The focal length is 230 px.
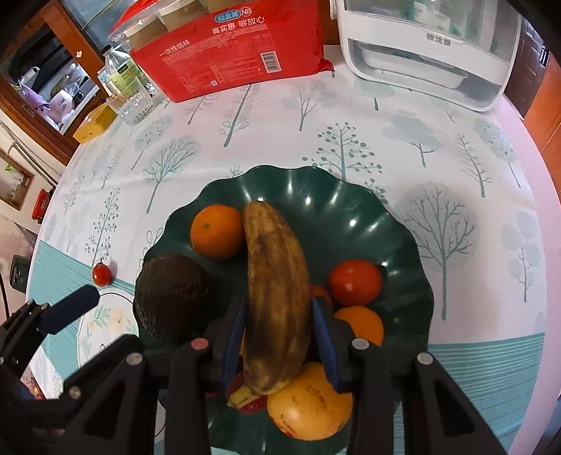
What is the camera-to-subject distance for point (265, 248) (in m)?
0.130

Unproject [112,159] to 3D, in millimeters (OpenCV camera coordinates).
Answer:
(-324, -140, 328)

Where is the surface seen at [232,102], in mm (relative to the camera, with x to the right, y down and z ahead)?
(-71, -190, 293)

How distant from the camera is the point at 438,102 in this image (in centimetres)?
22.3

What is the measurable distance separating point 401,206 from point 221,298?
0.571ft

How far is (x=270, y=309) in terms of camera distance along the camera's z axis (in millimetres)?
106

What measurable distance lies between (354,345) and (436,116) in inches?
11.73

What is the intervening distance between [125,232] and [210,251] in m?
0.166

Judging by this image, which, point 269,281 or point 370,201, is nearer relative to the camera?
point 269,281

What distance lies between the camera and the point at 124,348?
78 mm

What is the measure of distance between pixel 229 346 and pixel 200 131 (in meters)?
0.288

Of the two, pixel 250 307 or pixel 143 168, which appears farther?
pixel 143 168

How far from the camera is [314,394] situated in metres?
0.091

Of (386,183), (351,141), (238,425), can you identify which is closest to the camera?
(238,425)

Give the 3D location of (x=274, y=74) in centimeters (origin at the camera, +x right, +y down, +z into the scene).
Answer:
(-0.8, -23.9, 28.8)

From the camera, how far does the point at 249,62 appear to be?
0.262m

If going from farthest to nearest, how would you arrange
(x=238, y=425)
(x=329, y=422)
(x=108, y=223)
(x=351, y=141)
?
1. (x=108, y=223)
2. (x=351, y=141)
3. (x=238, y=425)
4. (x=329, y=422)

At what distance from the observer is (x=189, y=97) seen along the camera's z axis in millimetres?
328

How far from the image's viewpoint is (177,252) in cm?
18.6

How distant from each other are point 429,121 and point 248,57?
260mm

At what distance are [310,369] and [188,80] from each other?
16.11 inches

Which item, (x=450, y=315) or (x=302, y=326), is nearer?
(x=302, y=326)

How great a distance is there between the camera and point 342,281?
13.6 cm
